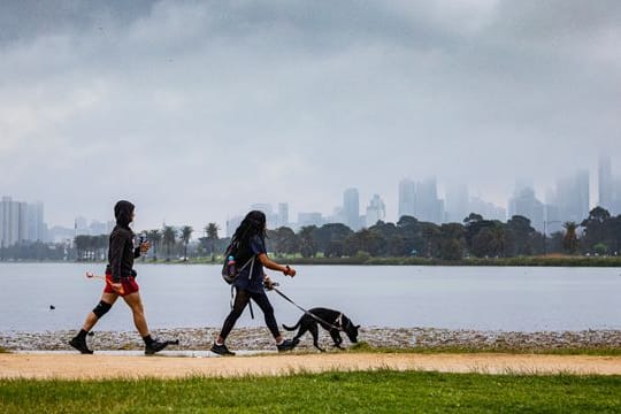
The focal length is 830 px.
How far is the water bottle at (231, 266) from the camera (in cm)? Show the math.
Endpoints: (231, 255), (232, 275)
Actual size ≈ 35.1 cm
Apparent size = √((232 - 231)² + (275 - 255)²) = 20 px
Distance = focal length × actual size / apparent size = 830 × 35.1 / 20 = 1456.7 cm
